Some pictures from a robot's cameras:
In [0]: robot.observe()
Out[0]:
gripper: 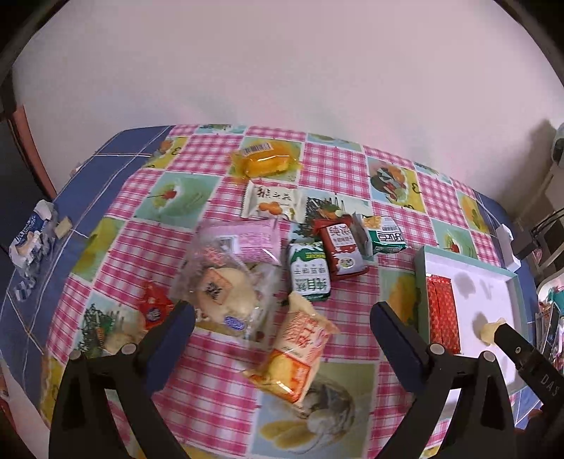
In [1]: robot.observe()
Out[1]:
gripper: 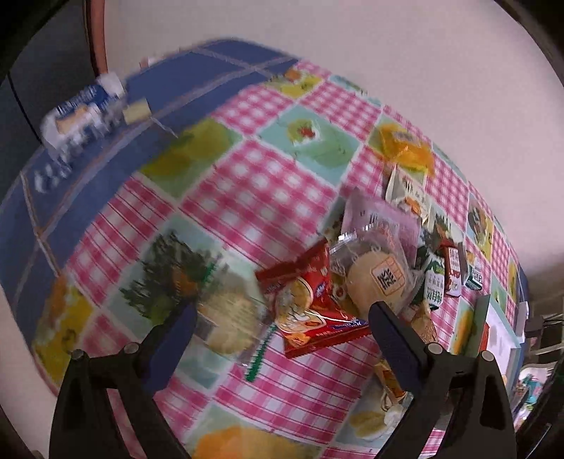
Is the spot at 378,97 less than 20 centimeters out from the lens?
no
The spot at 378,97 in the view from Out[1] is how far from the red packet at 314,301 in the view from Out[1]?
44.2 centimeters
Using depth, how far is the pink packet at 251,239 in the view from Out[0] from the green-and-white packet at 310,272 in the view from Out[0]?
7.3 centimeters
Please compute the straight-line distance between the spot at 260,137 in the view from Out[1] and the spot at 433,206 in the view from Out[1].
26.9 centimeters
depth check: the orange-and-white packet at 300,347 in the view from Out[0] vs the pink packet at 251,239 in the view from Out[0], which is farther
the pink packet
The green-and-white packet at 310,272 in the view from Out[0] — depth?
22.9 centimeters
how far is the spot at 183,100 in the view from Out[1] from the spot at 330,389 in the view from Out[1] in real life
40.5 centimeters
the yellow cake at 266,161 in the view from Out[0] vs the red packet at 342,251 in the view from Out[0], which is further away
the yellow cake
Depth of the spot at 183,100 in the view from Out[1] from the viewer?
24.7 centimeters
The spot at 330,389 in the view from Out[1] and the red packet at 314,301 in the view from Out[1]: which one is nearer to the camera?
the red packet at 314,301 in the view from Out[1]
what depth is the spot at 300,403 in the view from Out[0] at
15.4 centimeters
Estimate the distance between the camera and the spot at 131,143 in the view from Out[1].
20.4 centimeters
